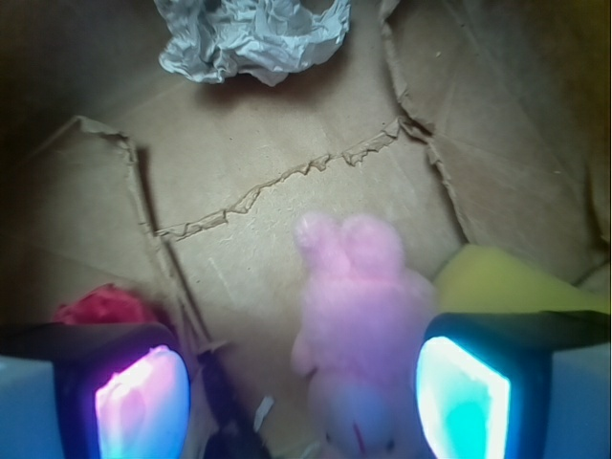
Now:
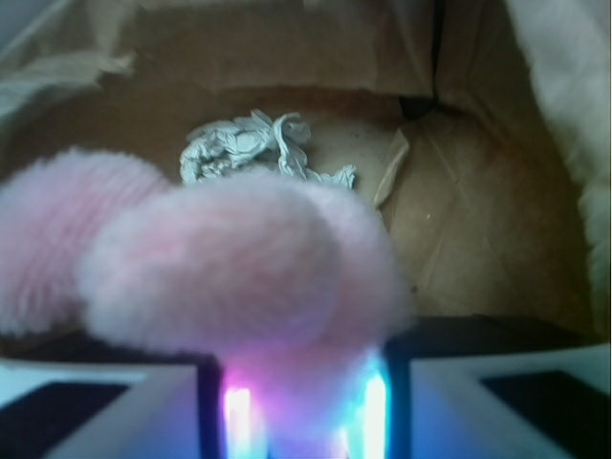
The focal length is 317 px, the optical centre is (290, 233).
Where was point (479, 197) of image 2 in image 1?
[489, 37]
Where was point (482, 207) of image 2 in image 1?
[493, 48]
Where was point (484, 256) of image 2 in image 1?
[501, 100]
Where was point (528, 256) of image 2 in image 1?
[547, 97]
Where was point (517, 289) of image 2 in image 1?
[541, 134]
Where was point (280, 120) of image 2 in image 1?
out of view
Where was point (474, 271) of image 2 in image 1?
[493, 116]
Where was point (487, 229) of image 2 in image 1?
[501, 71]
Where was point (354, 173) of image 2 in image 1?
[349, 15]
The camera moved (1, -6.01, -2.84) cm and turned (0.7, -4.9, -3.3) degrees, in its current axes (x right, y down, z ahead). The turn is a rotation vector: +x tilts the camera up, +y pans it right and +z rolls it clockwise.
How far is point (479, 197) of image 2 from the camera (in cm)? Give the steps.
In image 1: (489, 37)
Lens distortion: too large to triangulate
Estimated depth ≈ 14.7 cm
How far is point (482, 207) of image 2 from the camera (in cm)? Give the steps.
In image 1: (493, 48)
Lens distortion: too large to triangulate
Estimated depth ≈ 14.7 cm
